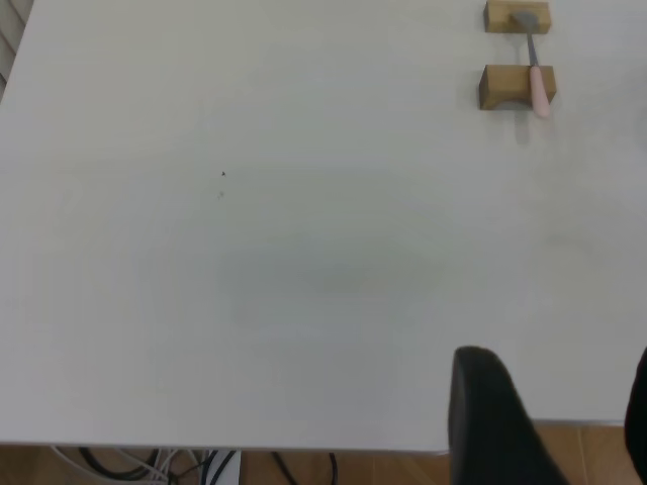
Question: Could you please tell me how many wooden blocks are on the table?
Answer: Two wooden blocks

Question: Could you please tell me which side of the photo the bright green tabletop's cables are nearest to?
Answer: The bottom, though the tabletop is white.

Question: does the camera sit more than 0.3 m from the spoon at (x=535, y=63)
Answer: yep

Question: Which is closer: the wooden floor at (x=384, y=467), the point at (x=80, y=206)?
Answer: Of the two, the wooden floor at (x=384, y=467) and the point at (x=80, y=206), the one nearest the camera is the point at (x=80, y=206).

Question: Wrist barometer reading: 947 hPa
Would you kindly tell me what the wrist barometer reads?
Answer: 947 hPa

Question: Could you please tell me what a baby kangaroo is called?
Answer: A joey

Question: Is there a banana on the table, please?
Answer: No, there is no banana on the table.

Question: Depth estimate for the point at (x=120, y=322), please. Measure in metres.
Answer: The point at (x=120, y=322) is at a depth of 0.501 m.

